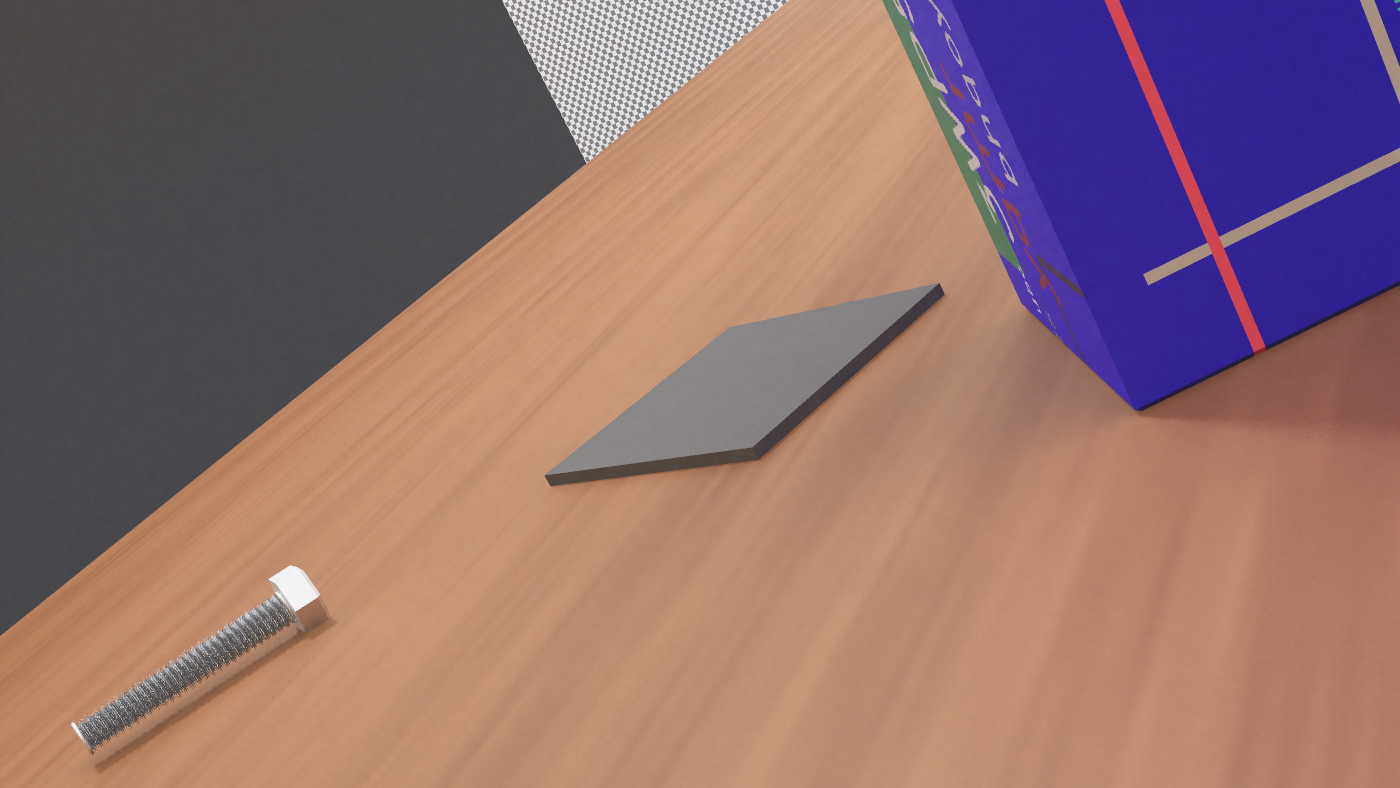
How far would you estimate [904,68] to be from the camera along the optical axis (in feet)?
1.647

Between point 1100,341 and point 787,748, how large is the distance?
0.064 meters

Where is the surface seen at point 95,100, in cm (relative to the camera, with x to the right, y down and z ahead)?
(-24.7, -12.0, 74.0)

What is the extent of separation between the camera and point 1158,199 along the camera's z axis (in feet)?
0.661

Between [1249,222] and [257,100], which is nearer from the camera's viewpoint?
[1249,222]

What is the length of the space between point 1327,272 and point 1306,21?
1.11 inches

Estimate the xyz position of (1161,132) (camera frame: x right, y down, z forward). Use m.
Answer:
(0.051, -0.029, 0.200)

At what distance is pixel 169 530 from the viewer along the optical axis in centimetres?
40.5

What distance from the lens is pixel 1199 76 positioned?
0.198m

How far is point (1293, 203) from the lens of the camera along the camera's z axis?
203mm

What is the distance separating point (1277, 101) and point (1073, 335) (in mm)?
41

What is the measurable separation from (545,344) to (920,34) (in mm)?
180

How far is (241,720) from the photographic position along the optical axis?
26.1 cm

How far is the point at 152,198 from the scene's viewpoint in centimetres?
75.1

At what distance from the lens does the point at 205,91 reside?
2.609 ft

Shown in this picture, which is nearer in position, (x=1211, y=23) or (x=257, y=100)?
(x=1211, y=23)

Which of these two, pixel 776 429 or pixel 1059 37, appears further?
pixel 776 429
